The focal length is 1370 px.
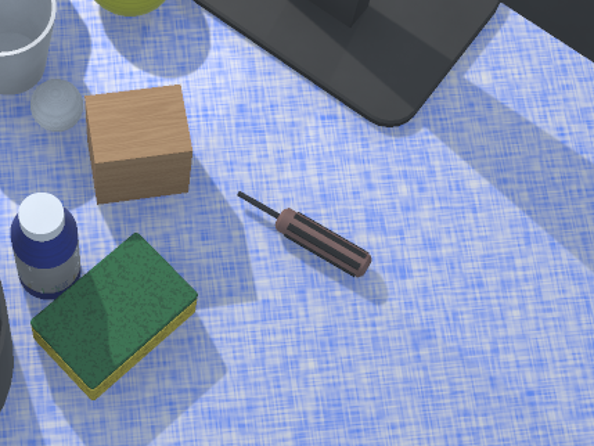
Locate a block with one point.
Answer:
(139, 143)

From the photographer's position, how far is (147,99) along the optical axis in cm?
97.6

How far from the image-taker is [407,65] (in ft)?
3.56

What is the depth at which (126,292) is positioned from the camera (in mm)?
958

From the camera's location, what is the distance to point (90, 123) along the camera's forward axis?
3.161 feet

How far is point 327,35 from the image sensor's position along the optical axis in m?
1.09

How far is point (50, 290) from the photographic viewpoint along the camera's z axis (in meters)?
0.97

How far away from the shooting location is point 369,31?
1.09 m

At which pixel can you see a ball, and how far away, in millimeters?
(57, 105), 1006 millimeters

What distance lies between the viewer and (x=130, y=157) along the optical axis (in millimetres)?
957
